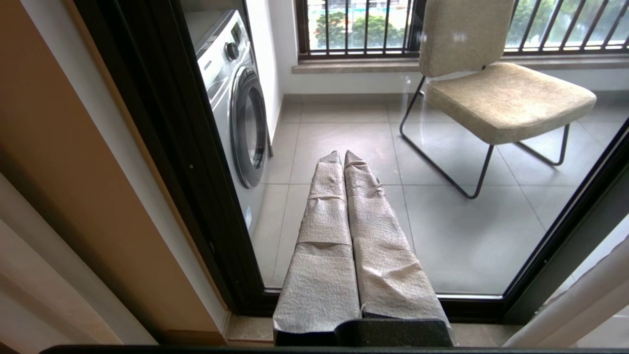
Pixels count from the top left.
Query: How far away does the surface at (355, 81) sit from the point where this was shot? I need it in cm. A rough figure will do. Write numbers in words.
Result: two hundred nine centimetres
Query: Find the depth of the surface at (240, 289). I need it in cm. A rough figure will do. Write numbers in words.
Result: one hundred thirteen centimetres
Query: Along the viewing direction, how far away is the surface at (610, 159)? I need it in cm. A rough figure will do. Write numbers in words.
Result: sixty-five centimetres
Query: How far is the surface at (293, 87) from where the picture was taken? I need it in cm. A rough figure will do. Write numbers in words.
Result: two hundred fourteen centimetres
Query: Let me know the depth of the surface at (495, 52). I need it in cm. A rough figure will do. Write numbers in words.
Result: one hundred seventy centimetres
